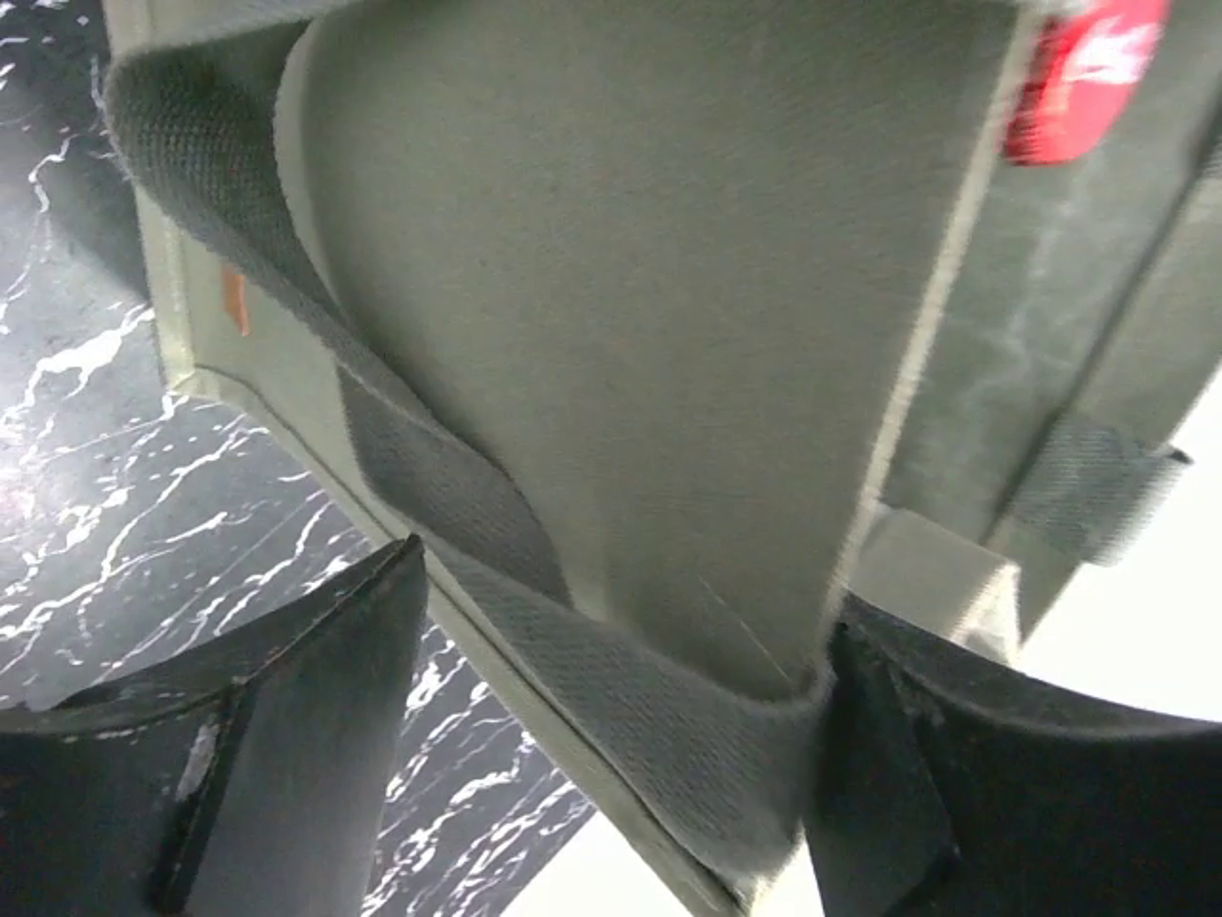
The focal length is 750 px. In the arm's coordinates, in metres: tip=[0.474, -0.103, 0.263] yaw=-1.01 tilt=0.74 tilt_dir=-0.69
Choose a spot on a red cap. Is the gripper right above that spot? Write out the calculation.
Red cap: pixel (1093, 58)
Spot straight below the gripper: (212, 243)
Offset right in the picture ≈ 0.047 m
Offset up in the picture ≈ 0.090 m
Picture right, in the arm's axes = (cos(yaw), sin(yaw)) = (cos(-1.01), sin(-1.01)) = (0.532, -0.847)
Picture up, in the arm's axes = (-sin(yaw), cos(yaw)) = (0.847, 0.532)
Move = offset right × picture right + offset up × picture up = 0.047 × (0.532, -0.847) + 0.090 × (0.847, 0.532) = (0.101, 0.008) m
Goal = tip + move = (0.474, -0.103) + (0.101, 0.008) = (0.575, -0.095) m
Distance to move = √(0.101² + 0.008²) = 0.101 m
Lined up (within 0.02 m)? 0.101 ≥ 0.02, so no
